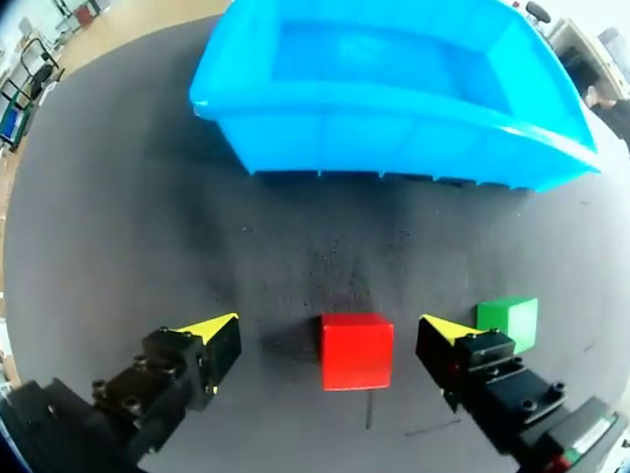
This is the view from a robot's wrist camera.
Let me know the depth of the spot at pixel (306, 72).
0.139 metres
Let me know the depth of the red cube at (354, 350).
0.091 metres
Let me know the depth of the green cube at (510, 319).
0.092 metres
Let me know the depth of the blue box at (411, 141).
0.090 metres
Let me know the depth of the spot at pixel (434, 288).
0.123 metres
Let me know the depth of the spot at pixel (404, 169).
0.123 metres
